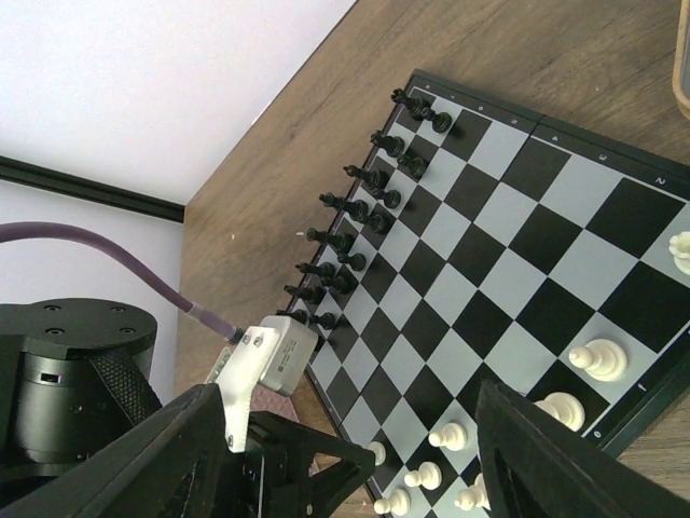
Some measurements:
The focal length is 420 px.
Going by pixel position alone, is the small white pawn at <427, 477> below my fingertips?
yes
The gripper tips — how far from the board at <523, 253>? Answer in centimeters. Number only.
19.0
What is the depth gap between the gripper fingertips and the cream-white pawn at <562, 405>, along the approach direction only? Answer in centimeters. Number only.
8.5
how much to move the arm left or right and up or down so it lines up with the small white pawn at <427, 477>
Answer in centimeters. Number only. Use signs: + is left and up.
[-5.0, -16.2]
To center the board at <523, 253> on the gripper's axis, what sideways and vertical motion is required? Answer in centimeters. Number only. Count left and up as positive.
[-10.3, -3.1]
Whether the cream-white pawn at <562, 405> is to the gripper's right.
yes
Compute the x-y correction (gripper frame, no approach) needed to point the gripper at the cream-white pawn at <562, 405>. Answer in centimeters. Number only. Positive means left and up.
[-10.5, -8.1]
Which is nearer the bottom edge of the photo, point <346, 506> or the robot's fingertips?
point <346, 506>
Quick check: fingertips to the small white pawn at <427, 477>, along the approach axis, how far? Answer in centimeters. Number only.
10.7
